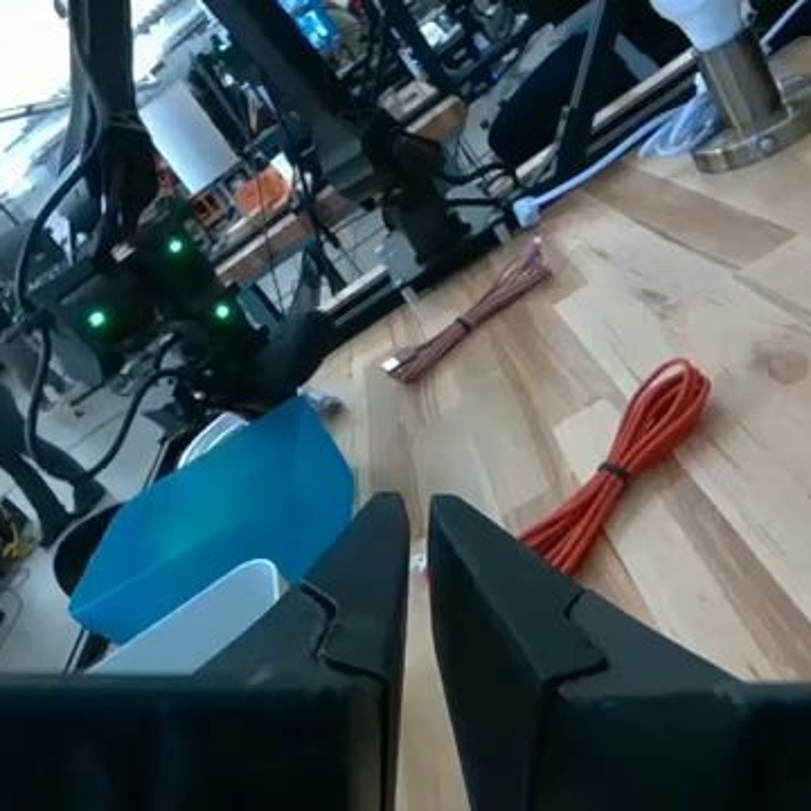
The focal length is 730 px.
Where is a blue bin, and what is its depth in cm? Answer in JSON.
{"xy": [271, 514], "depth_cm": 42.2}
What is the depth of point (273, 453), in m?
0.54
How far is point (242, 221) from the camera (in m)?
2.12
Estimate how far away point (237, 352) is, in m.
0.55
